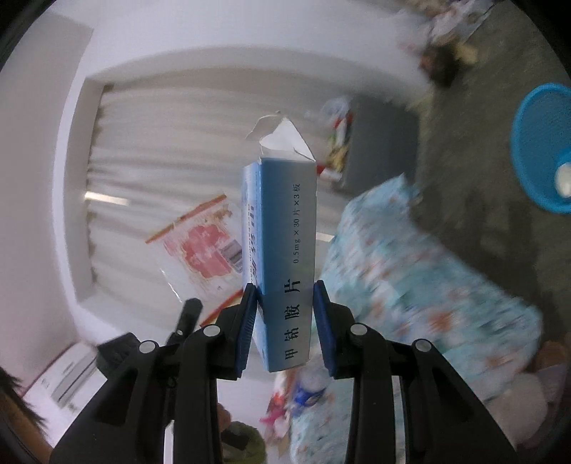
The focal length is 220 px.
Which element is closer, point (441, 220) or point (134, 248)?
point (441, 220)

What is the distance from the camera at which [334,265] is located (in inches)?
22.20

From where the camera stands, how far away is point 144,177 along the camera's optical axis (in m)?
1.32

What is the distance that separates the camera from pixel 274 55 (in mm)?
1012

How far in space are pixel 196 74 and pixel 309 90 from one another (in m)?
0.79

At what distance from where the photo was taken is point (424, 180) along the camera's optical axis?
908 mm

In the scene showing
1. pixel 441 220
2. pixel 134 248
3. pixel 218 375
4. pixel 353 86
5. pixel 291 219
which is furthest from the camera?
pixel 134 248

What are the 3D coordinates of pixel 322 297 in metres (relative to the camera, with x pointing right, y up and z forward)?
(0.019, -0.030, 0.104)

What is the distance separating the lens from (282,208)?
0.337 feet

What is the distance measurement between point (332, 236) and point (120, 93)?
6.776 feet

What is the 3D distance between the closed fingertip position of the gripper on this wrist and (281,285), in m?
0.02

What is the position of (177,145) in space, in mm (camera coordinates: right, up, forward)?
(-721, 611, 1287)

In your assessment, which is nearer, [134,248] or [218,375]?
[218,375]

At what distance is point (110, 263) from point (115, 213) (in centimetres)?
44.9

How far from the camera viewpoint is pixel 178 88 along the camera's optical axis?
3.788 feet

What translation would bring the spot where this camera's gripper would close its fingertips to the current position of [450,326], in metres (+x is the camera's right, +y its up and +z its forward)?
(0.176, -0.060, 0.038)

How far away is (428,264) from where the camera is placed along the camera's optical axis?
0.28 m

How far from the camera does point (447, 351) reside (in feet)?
0.47

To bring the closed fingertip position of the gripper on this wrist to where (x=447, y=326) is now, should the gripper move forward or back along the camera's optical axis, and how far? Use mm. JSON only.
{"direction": "forward", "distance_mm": 40}

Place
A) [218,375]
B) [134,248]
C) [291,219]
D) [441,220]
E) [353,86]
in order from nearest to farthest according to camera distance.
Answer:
[218,375]
[291,219]
[441,220]
[353,86]
[134,248]

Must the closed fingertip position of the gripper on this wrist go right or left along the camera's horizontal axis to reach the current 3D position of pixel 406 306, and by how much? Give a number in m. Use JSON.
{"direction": "right", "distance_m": 0.143}

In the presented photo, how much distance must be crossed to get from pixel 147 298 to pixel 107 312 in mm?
555

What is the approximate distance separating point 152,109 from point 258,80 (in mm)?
835

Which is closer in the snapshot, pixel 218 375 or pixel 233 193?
pixel 218 375

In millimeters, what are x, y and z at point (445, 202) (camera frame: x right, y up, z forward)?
(679, 136, 729)

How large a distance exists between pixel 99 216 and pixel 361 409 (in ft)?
6.90

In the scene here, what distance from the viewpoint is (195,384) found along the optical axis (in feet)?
0.17
